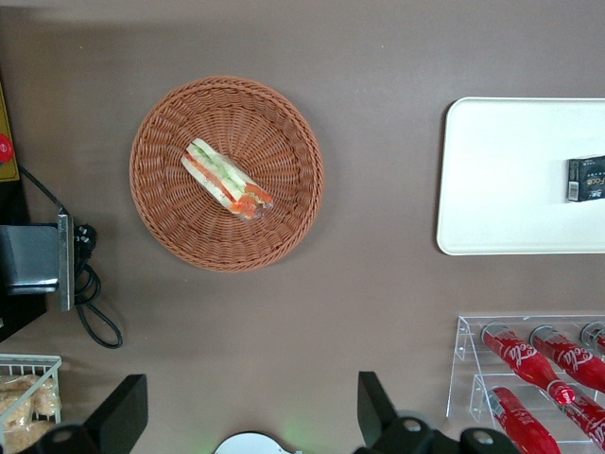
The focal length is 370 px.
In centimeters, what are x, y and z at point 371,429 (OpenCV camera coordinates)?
(2.2, 6.6, 12.1)

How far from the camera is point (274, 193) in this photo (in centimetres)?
60.3

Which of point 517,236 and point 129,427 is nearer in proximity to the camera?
point 129,427

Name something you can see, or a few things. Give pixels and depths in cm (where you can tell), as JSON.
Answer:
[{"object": "sandwich", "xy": [226, 180], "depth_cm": 49.9}, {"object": "small black box", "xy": [586, 178], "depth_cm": 60.8}, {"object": "cable", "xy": [94, 312]}, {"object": "cream tray", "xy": [510, 189], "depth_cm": 63.2}, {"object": "round reddish-brown wicker basket", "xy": [189, 242], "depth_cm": 59.5}]

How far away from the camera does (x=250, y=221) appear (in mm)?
609

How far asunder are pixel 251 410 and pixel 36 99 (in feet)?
2.150

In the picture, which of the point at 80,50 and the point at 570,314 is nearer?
the point at 80,50

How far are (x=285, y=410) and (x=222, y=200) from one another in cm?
45.7

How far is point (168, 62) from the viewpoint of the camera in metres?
0.563

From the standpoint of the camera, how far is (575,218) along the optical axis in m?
0.650

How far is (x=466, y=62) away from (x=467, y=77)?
0.85 inches

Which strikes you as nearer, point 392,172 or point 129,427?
point 129,427

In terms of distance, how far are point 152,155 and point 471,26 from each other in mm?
536

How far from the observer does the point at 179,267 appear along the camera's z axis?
25.18 inches

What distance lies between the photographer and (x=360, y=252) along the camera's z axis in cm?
64.8

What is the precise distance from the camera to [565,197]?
0.640 meters

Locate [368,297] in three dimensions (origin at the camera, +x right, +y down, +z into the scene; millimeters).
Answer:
(115, 120, 669)

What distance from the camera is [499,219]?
644mm
